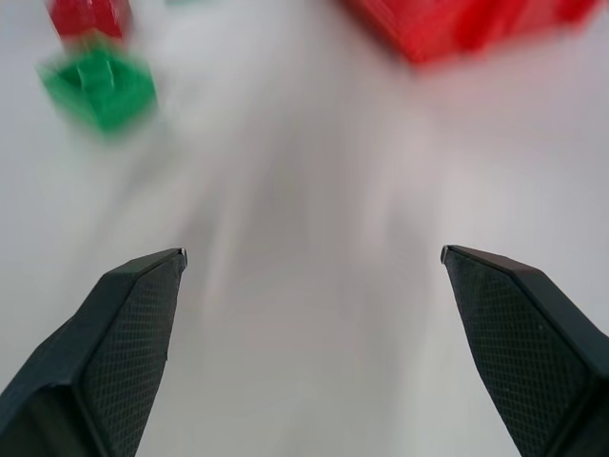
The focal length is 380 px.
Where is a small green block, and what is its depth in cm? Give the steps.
Position in the image: (100, 85)
Edges: (63, 106), (148, 70)
Size in the image = sqrt((148 - 63)^2 + (106 - 70)^2) = 92 px
Actual size ≈ 3.9 cm
Distance from the camera = focal length * actual size / size in the image = 380 * 3.9 / 92 = 16.1 cm
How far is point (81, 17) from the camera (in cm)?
18.2
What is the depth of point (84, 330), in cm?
6.1
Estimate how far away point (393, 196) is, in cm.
15.9
